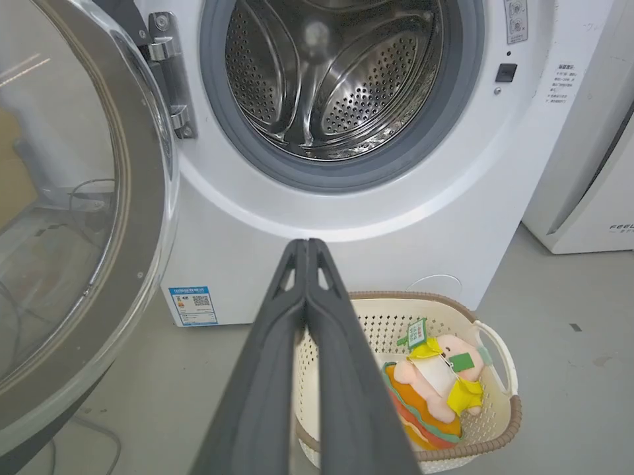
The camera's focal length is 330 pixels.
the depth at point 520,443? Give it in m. Point 520,443 appears at a camera distance of 0.498 m.
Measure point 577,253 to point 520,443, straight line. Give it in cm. Going straight from point 577,253 to point 520,443 covers 57.9 cm.
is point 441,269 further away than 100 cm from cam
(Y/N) N
